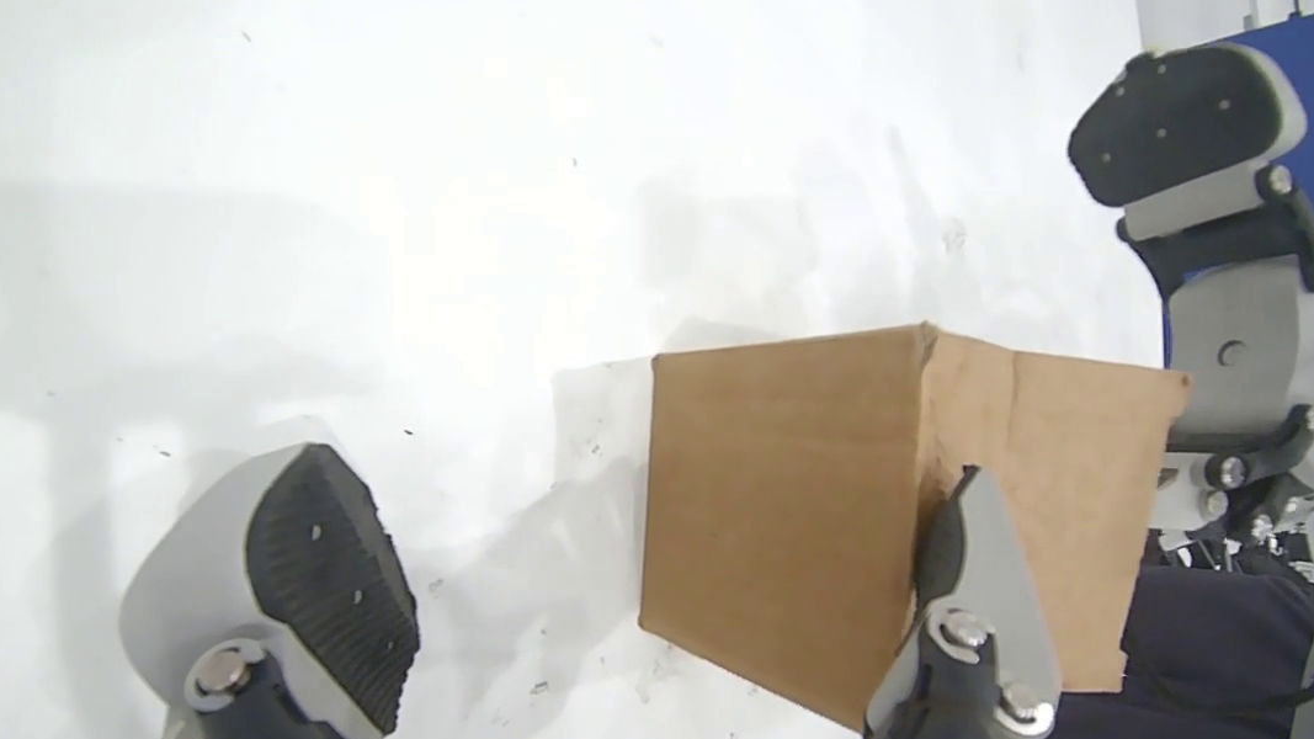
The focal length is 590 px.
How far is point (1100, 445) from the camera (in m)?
0.129
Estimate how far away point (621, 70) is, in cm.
15.7
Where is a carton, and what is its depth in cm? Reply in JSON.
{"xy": [777, 519], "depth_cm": 13.3}
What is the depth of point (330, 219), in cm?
11.7
